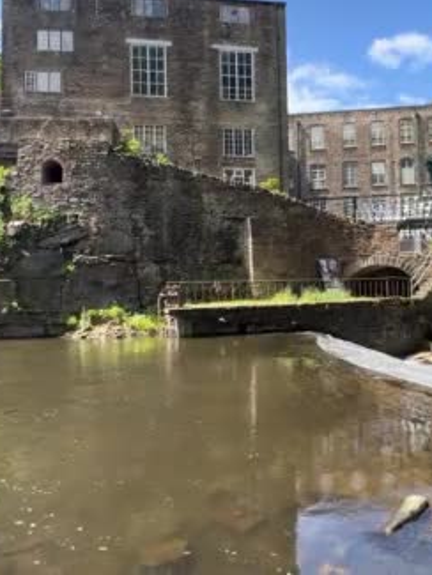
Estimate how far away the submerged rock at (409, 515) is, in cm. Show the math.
Edges: (385, 533), (425, 495)
Actual span ≈ 38.7 cm
Span in the image = √((425 - 385)² + (533 - 495)²) = 55 px
Focal length ≈ 660 px
Depth = focal length × actual span / span in the image = 660 × 38.7 / 55 = 464.4 cm
